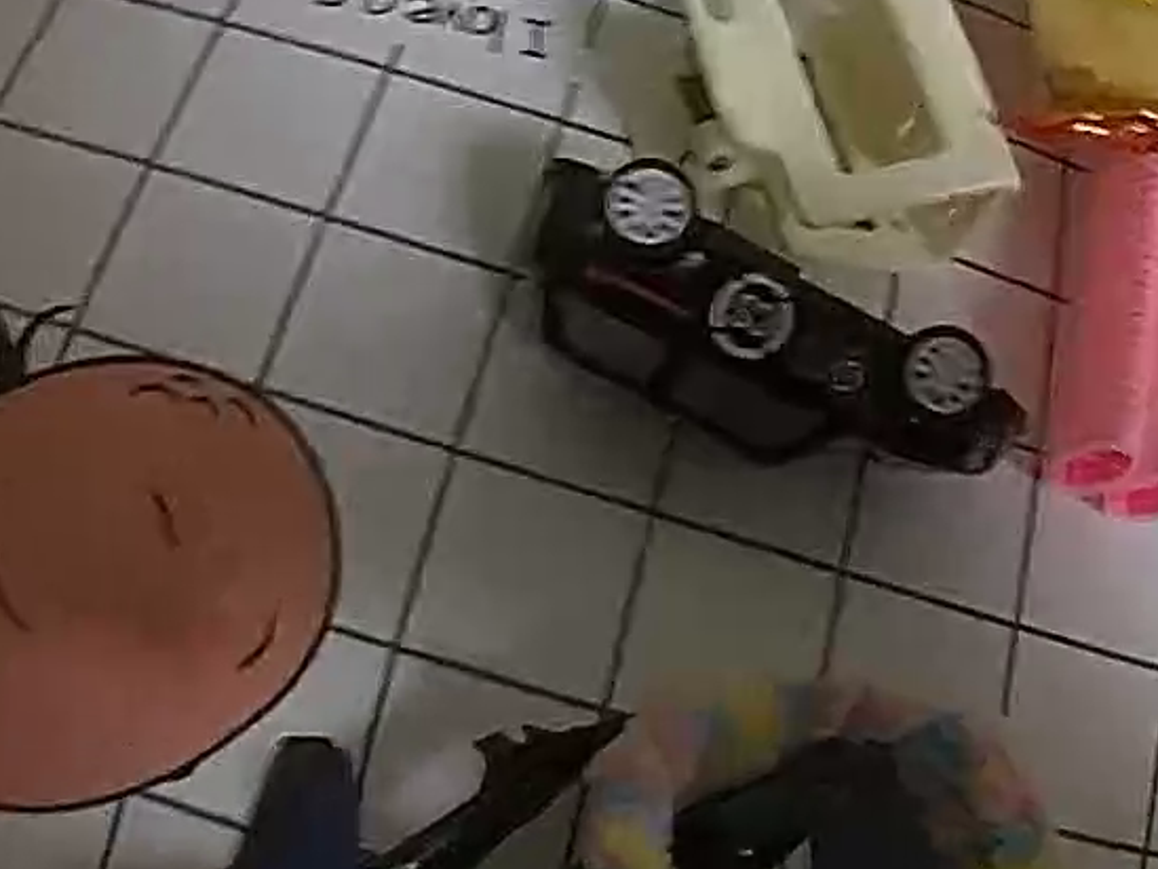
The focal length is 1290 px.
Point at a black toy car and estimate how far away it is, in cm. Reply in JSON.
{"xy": [665, 302], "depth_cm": 16.7}
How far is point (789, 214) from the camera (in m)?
0.188
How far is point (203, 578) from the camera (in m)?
0.173
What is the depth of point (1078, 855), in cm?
17.9
